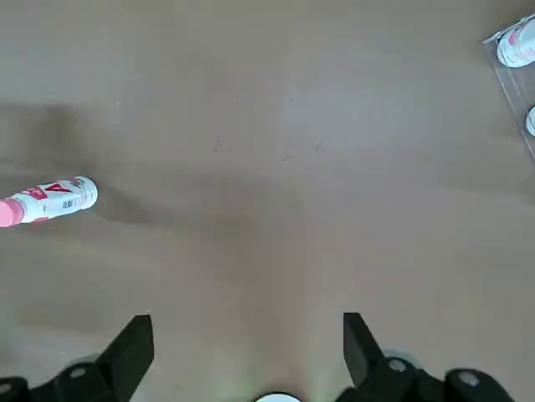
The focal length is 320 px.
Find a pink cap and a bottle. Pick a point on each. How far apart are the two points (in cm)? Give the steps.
Pink cap: pixel (12, 209), depth ≈ 46.4 cm
Bottle: pixel (62, 197), depth ≈ 55.2 cm
Gap across the image ≈ 2.6 cm
Depth gap = 55.2 - 46.4 = 8.8 cm
Total distance = √(gap across the image² + depth gap²) = √(2.6² + 8.8²) = 9.2 cm
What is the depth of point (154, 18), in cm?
59.2
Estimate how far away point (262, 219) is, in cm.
65.2
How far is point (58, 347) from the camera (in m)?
0.73
